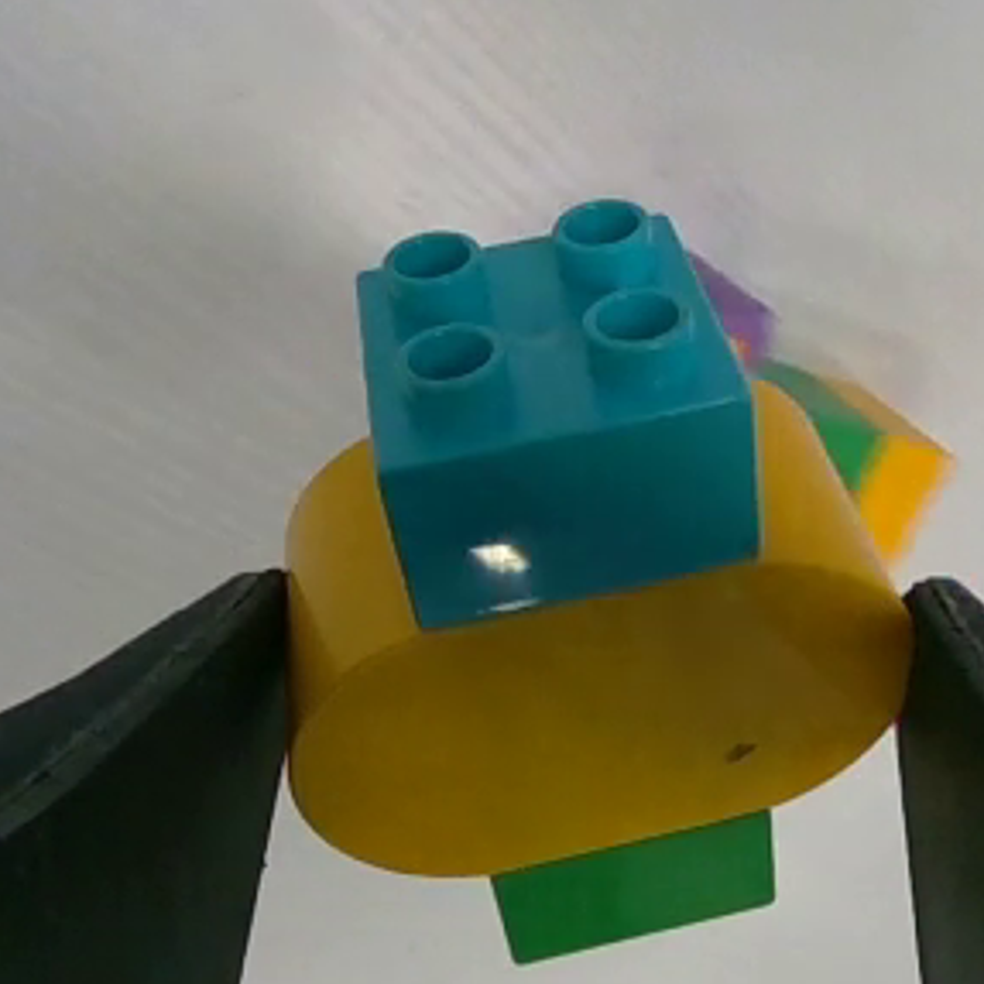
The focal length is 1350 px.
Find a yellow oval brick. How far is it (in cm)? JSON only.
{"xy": [492, 745], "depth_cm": 12.8}
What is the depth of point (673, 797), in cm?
13.8
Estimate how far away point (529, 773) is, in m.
0.132
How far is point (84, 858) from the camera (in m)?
0.092
